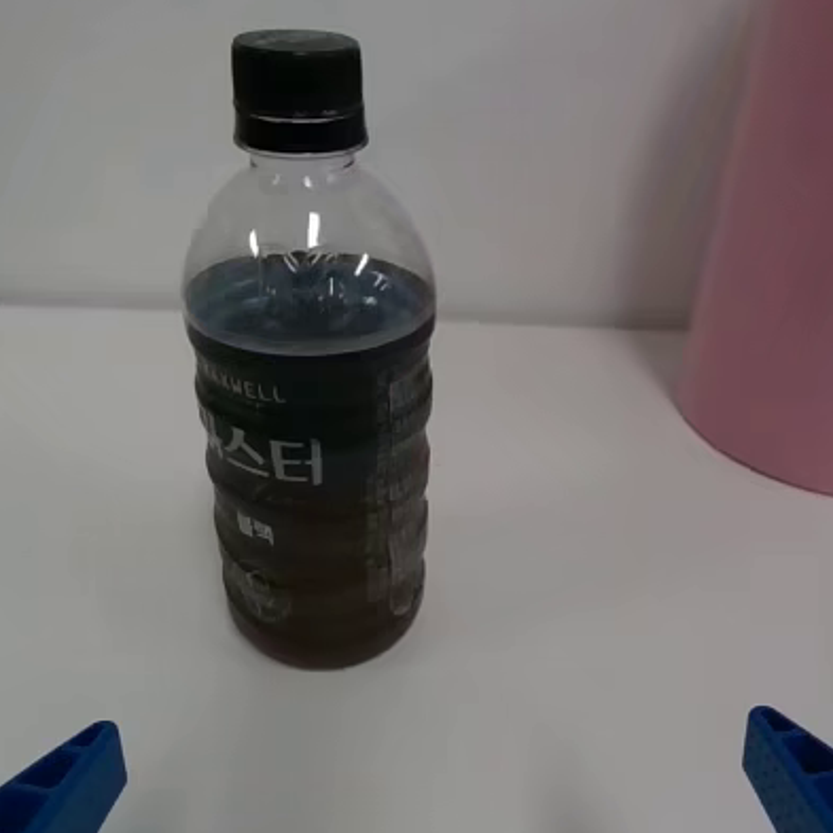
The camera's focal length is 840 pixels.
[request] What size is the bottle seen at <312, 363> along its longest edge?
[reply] approximately 7.2 in
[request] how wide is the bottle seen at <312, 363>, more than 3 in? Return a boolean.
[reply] false
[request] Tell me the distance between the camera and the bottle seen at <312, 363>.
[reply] approximately 8.1 in
